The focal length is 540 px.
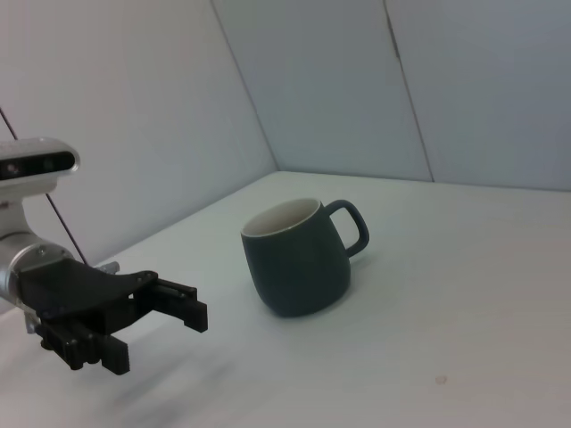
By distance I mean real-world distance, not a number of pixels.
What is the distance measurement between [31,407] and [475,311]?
42.2 centimetres

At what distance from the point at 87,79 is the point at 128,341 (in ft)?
1.364

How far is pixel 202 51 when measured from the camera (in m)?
0.884

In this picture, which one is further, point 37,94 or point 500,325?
point 37,94

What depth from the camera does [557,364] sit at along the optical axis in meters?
0.346

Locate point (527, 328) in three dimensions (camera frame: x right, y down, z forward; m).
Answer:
(0.167, 0.080, 0.385)

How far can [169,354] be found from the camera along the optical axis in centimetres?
52.5

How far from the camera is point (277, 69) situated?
82.6 centimetres

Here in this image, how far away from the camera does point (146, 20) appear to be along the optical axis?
2.721ft

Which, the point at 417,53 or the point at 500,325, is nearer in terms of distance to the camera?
the point at 500,325

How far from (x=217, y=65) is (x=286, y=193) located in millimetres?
249

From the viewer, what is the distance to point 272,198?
0.859 m

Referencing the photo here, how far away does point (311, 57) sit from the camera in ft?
2.437

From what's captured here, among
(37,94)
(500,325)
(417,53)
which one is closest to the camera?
(500,325)

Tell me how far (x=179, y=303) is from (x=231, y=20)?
1.905 feet

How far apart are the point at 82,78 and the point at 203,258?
12.75 inches

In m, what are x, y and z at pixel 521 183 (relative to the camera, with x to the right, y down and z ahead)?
(0.244, -0.034, 0.577)

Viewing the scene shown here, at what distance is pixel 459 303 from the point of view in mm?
439

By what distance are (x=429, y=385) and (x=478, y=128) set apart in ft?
1.043

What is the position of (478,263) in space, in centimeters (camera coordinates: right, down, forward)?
(16.7, 4.3, 48.4)

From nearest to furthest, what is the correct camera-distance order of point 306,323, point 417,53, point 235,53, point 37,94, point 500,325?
point 500,325 → point 306,323 → point 417,53 → point 37,94 → point 235,53

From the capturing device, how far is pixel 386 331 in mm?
438
